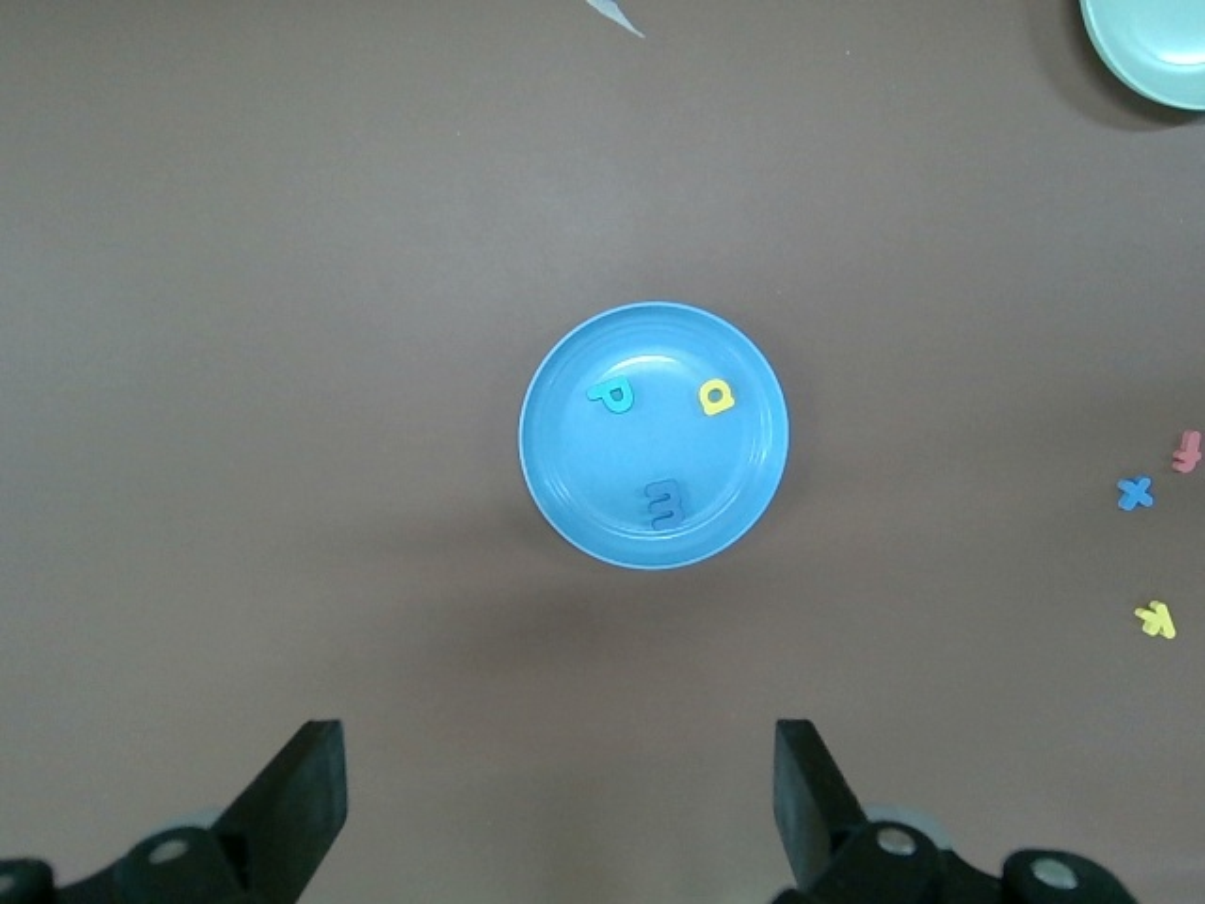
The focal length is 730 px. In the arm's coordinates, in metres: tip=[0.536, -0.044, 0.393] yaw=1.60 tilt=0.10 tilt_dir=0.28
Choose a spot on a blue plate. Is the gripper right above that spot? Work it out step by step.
Blue plate: pixel (565, 481)
Where the gripper would land: (581, 446)
Gap right in the picture ~ -0.013 m
Gap up in the picture ~ -0.026 m
Picture right, in the arm's axes = (cos(yaw), sin(yaw)) = (cos(1.60), sin(1.60)) = (-0.029, 1.000)
Picture up, in the arm's axes = (-sin(yaw), cos(yaw)) = (-1.000, -0.029)
Move = gap right * picture right + gap up * picture up = -0.013 * (-0.029, 1.000) + (-0.026) * (-1.000, -0.029) = (0.026, -0.012) m
Goal = tip + move = (0.536, -0.044) + (0.026, -0.012) = (0.562, -0.056) m
Distance to move = sqrt(0.026**2 + (-0.012)**2) = 0.029 m
Lined up (within 0.02 m)? 0.029 >= 0.02, so no
